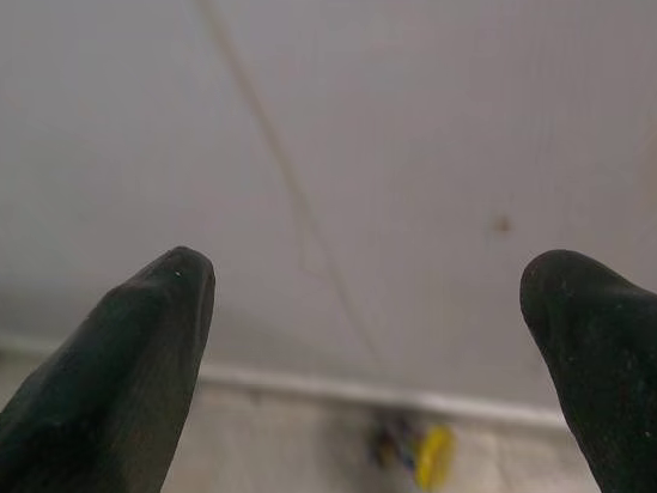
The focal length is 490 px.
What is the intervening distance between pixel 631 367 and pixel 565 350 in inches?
0.71

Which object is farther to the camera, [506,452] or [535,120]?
[506,452]

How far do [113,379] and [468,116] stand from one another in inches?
8.82

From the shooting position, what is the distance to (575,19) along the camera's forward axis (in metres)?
0.19

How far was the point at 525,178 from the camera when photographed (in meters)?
0.28

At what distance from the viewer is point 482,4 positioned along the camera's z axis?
193mm

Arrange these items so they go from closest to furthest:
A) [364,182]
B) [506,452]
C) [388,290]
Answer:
[364,182] < [388,290] < [506,452]

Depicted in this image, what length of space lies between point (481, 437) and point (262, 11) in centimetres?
65.4

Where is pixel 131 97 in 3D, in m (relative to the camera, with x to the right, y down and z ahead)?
(-0.115, -0.087, 0.280)

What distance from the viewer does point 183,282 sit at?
8.3 cm

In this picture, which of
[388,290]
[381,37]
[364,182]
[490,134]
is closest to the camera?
[381,37]

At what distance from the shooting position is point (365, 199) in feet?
1.04

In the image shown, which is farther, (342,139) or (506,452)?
(506,452)

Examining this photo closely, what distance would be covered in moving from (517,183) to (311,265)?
0.608 feet

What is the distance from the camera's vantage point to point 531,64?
21.2 cm

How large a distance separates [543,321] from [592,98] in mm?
173

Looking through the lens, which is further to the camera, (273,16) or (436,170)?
(436,170)

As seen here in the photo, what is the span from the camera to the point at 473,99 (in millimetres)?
235

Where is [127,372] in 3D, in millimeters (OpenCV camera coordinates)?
(-26, 16, 62)

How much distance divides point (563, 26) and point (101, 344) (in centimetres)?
20.8

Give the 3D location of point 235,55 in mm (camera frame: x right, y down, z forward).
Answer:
(-47, -95, 241)

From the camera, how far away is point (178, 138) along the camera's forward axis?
0.30m

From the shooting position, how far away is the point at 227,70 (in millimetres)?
250
